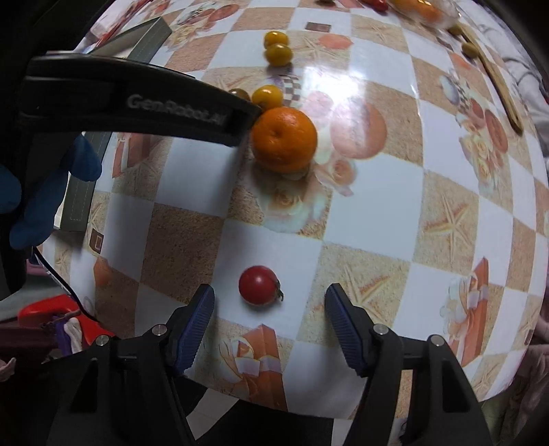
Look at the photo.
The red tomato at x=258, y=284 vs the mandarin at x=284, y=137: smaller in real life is the red tomato.
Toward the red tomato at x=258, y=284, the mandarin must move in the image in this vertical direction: down.
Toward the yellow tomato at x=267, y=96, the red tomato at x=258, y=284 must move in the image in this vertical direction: up.
